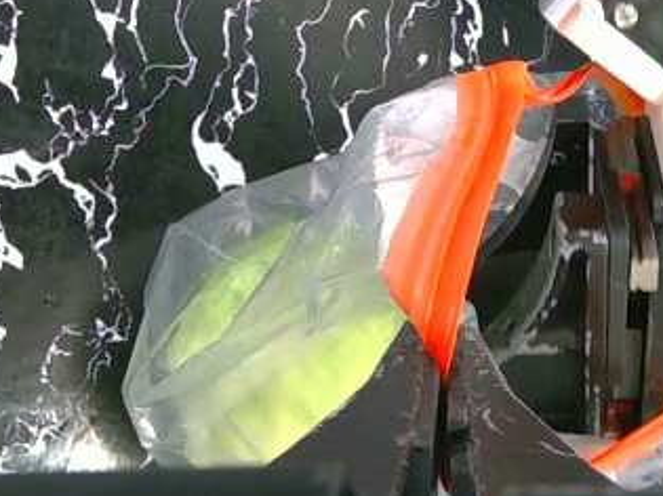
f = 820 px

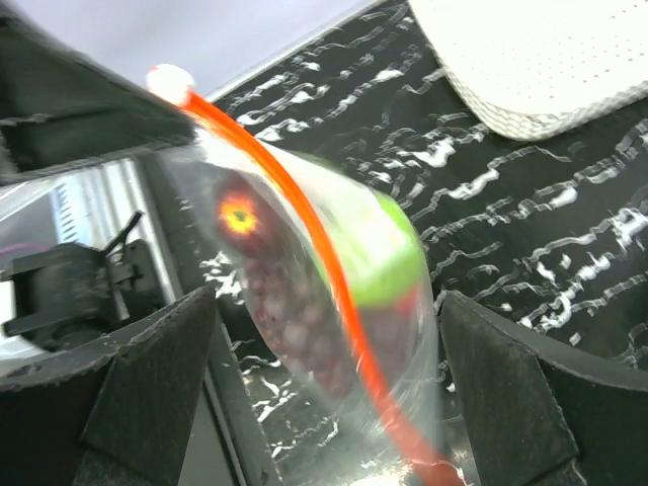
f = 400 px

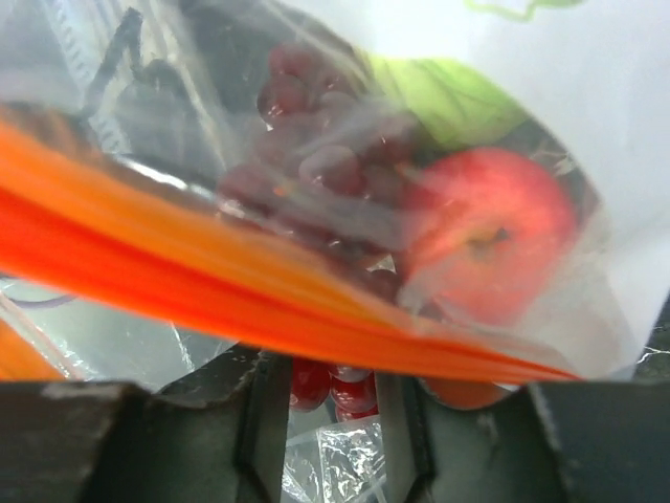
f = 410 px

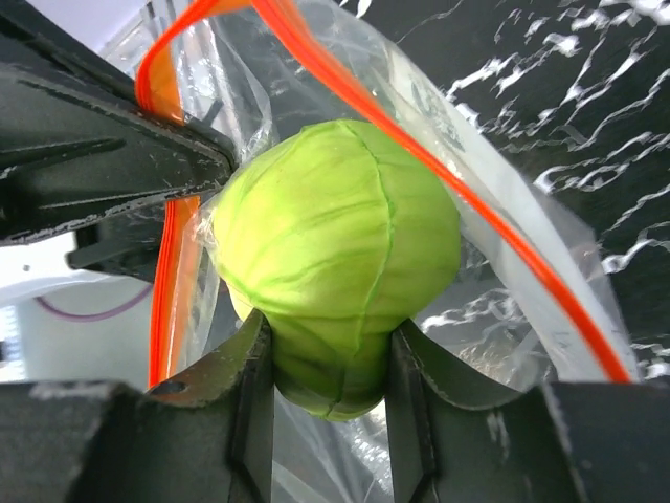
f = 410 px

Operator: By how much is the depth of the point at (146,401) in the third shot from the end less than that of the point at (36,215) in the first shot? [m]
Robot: 0.225
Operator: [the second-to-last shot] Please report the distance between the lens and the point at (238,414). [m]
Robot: 0.056
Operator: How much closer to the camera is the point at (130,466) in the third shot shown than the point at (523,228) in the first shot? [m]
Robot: 0.218
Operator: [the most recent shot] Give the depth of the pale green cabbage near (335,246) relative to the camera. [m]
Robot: 0.105
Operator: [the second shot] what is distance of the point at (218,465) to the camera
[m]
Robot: 0.378
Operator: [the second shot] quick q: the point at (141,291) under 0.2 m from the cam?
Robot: Nope
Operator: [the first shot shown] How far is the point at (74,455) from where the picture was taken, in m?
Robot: 0.318
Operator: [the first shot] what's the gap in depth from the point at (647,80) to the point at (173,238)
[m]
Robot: 0.155
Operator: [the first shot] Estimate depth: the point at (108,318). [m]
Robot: 0.328
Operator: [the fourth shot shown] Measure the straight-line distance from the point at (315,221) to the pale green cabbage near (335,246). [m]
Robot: 0.009
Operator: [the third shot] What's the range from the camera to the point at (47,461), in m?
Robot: 0.030
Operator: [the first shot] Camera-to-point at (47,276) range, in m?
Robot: 0.320
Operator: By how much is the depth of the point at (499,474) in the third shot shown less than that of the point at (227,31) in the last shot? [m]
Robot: 0.379
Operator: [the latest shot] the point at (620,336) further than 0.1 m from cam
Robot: Yep
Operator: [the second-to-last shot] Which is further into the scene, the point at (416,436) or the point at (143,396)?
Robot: point at (416,436)
